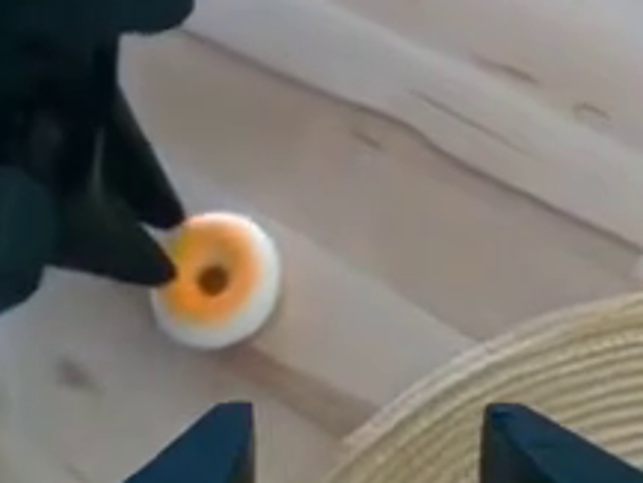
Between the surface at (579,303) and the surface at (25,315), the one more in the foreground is the surface at (579,303).
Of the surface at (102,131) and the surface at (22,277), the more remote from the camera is the surface at (102,131).
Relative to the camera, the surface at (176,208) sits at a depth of 0.34 m.
